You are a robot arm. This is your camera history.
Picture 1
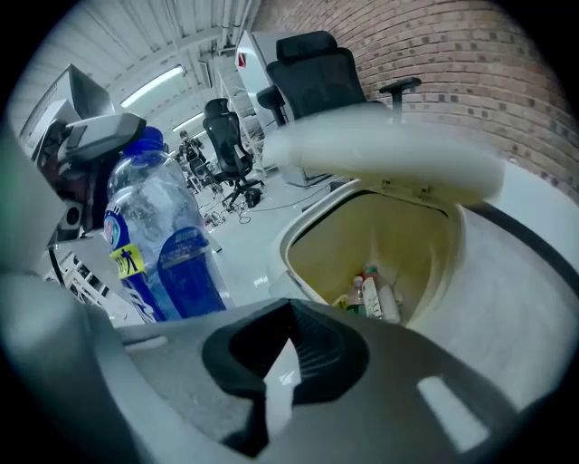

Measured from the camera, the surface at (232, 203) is 153 cm away.
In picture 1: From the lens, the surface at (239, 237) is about 104 cm away.
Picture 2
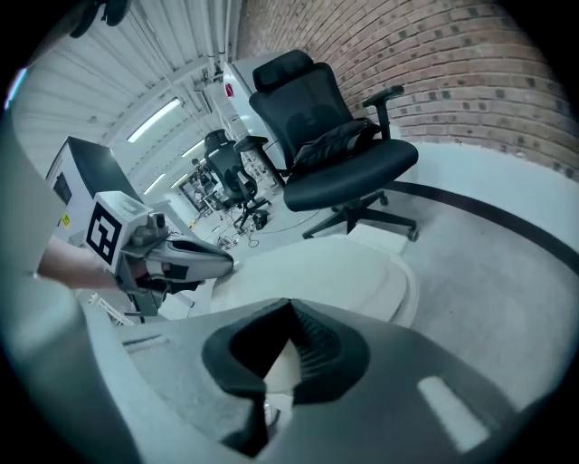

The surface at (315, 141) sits 53 cm from the camera.
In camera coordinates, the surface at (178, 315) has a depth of 97 cm.
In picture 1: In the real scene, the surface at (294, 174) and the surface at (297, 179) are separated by 7 cm, point to point.
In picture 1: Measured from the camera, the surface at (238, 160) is 133 cm away.
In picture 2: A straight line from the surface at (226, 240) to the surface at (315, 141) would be 137 cm long.
